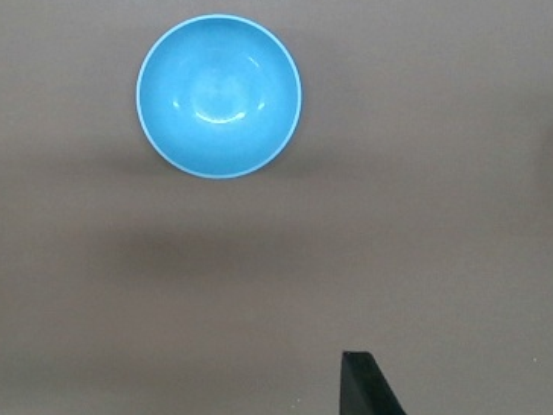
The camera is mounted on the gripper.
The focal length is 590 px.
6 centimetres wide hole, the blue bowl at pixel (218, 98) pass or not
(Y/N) N.
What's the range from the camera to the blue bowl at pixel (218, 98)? 53.2 centimetres.
